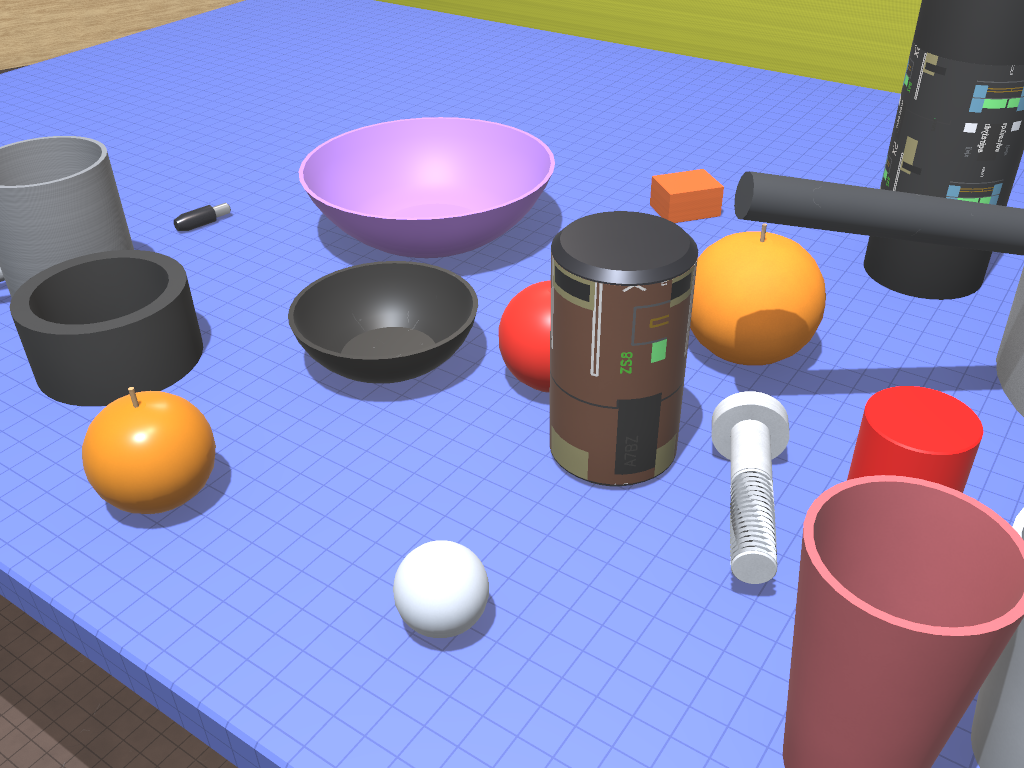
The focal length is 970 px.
Query: depth from camera for the bowl at x=384, y=319
a. 60 centimeters
b. 93 centimeters
c. 144 centimeters
d. 224 centimeters
Result: a.
Query: What distance separates point x=737, y=204 from the camera?
a. 45 centimeters
b. 98 centimeters
c. 472 centimeters
d. 215 centimeters
Result: a.
Query: Distance to the block at x=686, y=196 exceeds distance to the ball at x=441, y=589 by how much?
a. 32 centimeters
b. 15 centimeters
Result: a.
Query: What distance is point x=888, y=598 from the camera at?
a. 153 centimeters
b. 72 centimeters
c. 16 centimeters
d. 34 centimeters
Result: d.
